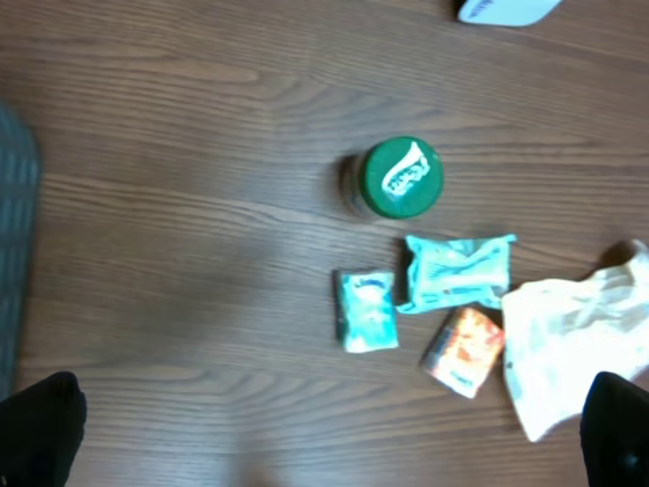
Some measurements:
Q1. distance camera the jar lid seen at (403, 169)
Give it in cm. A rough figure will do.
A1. ~35 cm

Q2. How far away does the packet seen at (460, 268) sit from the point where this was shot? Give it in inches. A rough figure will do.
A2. ~17 in

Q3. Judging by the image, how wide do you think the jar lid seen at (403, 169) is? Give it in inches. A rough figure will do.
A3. ~3 in

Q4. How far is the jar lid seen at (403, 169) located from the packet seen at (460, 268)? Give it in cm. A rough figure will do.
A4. ~13 cm

